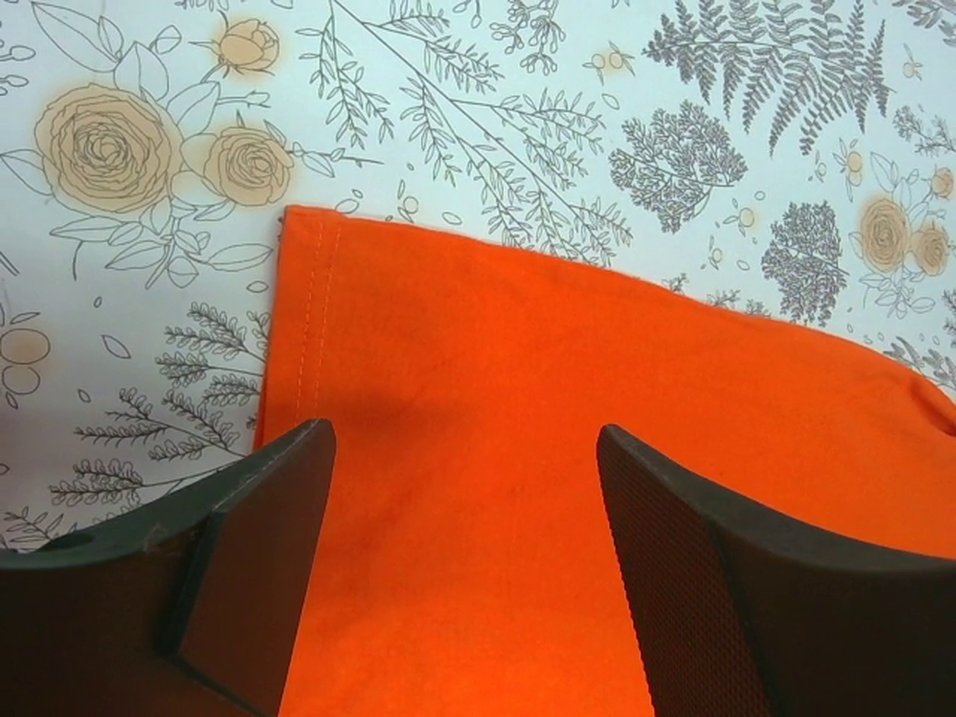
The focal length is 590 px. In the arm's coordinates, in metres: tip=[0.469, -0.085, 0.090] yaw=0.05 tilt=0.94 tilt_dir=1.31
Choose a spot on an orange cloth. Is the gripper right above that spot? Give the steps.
Orange cloth: at (466, 365)
Where the gripper would land: (389, 413)
Offset right in the image ≈ 0.030 m
Offset up in the image ≈ 0.018 m
Image right, in the arm's axes = (cos(yaw), sin(yaw)) = (cos(0.05), sin(0.05)) = (0.999, 0.050)
Image up, in the arm's axes = (-sin(yaw), cos(yaw)) = (-0.050, 0.999)
Move = offset right × image right + offset up × image up = 0.030 × (0.999, 0.050) + 0.018 × (-0.050, 0.999) = (0.029, 0.019) m
New position = tip + move = (0.469, -0.085) + (0.029, 0.019) = (0.498, -0.066) m
Distance to move = √(0.029² + 0.019²) = 0.035 m
Lined up (within 0.02 m)? 0.035 ≥ 0.02, so no
